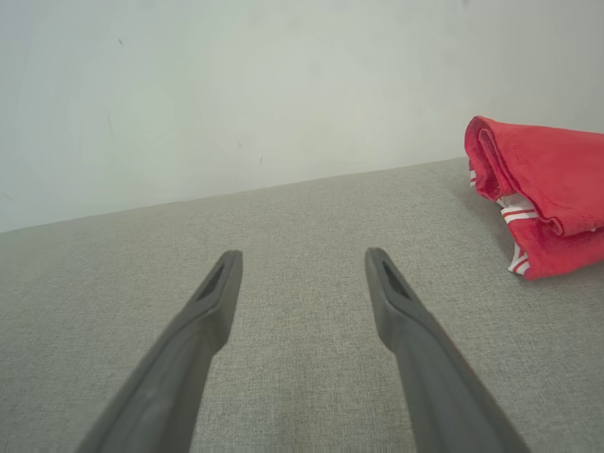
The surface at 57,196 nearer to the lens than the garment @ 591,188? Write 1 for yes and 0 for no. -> 0
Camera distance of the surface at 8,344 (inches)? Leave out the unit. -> 10.1
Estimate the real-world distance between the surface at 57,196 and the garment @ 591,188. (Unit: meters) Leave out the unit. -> 0.885
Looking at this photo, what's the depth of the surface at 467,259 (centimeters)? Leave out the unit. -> 24.4
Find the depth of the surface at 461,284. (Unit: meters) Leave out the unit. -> 0.223
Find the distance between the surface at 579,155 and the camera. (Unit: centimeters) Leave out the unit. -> 23.9
